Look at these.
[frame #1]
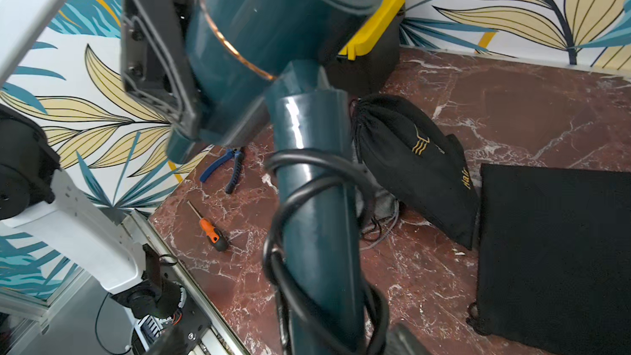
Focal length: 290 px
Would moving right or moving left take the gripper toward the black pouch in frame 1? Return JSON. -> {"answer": "right"}
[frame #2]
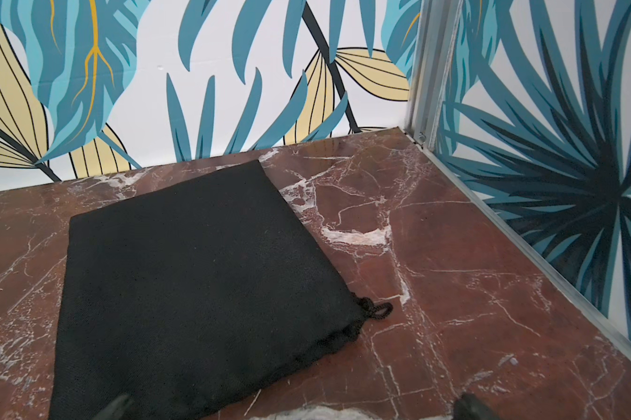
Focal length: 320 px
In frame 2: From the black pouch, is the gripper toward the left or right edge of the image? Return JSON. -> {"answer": "right"}
